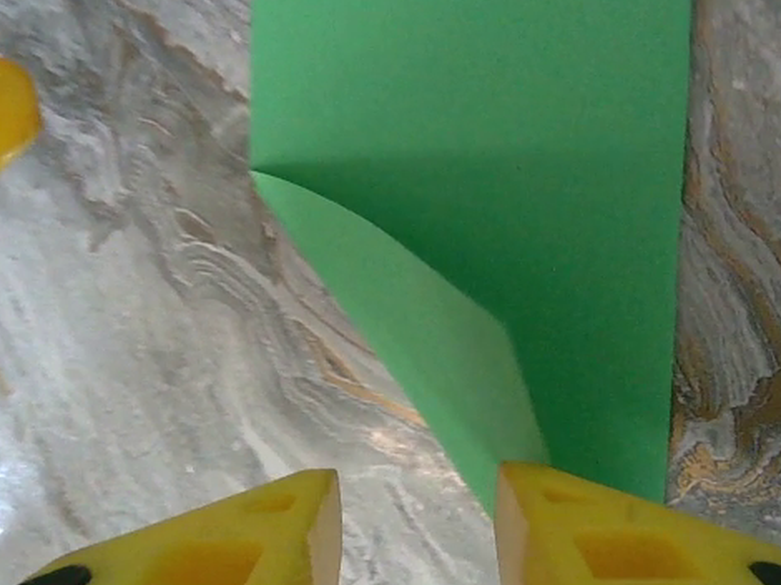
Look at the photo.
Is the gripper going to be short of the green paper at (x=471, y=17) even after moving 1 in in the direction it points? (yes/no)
Yes
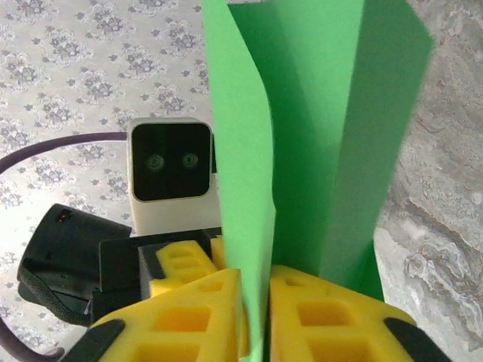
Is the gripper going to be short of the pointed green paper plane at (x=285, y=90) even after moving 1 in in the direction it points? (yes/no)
No
